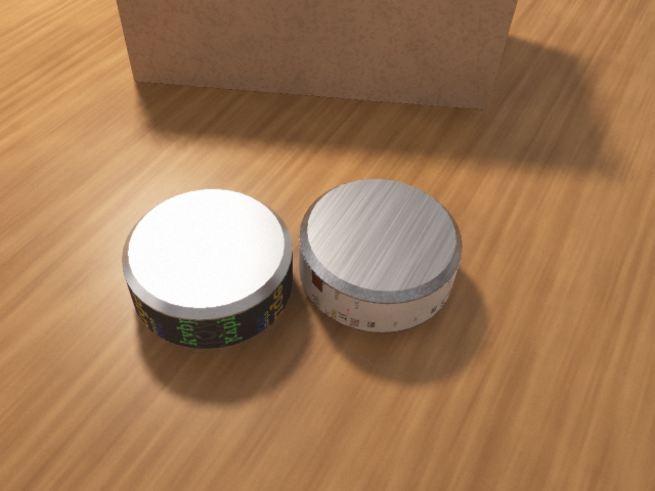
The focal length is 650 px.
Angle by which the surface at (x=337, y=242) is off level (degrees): 0
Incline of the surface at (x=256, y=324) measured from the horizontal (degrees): 90
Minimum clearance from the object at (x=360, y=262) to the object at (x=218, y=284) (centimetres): 0.4
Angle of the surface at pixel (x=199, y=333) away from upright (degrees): 0
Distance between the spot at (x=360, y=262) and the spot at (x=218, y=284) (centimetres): 7.0
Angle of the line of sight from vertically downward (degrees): 40
